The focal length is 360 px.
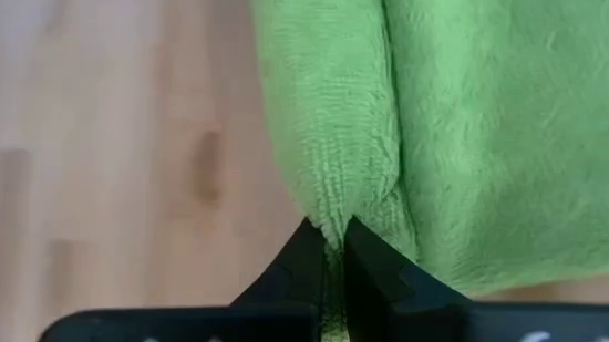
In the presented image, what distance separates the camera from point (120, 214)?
16.6 cm

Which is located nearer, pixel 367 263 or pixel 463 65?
pixel 367 263

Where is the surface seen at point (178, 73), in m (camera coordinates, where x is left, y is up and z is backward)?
(0.057, 0.044, -0.160)

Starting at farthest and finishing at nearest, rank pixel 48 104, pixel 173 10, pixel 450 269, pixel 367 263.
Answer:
pixel 48 104, pixel 173 10, pixel 450 269, pixel 367 263

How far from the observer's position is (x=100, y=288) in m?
0.167

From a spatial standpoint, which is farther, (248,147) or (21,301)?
(21,301)

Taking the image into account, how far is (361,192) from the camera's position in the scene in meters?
0.098

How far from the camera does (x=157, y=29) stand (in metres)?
0.170

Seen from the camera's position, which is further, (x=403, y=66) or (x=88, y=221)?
(x=88, y=221)

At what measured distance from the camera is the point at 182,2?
16.5cm

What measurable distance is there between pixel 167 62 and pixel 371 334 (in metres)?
0.147

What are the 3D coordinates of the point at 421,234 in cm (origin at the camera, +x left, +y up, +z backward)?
(-3.4, -1.8, -10.5)

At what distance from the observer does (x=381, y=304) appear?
61mm

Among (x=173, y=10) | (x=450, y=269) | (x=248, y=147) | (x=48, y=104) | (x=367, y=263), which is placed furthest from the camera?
(x=48, y=104)

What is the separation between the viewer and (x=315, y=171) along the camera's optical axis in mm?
94

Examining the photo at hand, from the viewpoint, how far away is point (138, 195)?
0.532ft

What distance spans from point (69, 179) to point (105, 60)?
66 millimetres

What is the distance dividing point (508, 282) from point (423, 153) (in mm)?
45

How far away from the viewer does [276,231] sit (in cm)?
13.0

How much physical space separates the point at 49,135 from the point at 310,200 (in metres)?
0.182

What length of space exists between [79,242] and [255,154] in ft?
0.365

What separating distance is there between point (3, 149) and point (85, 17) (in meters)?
0.101

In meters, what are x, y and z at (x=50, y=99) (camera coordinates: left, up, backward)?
(0.147, 0.042, -0.202)
